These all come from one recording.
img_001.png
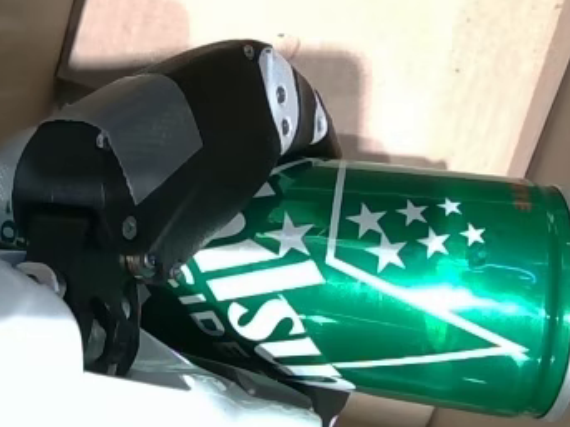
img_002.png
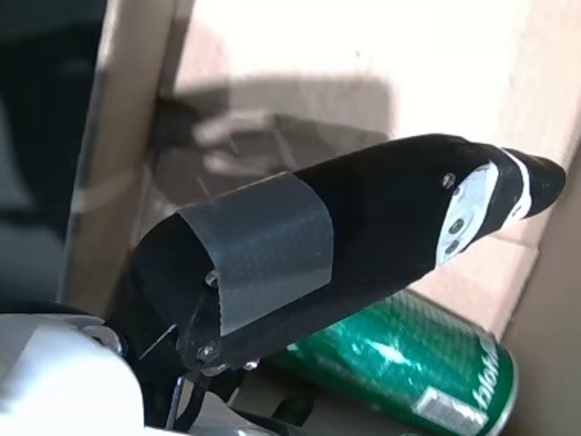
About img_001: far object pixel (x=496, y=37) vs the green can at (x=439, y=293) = pixel (x=496, y=37)
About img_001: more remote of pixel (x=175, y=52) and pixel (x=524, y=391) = pixel (x=175, y=52)
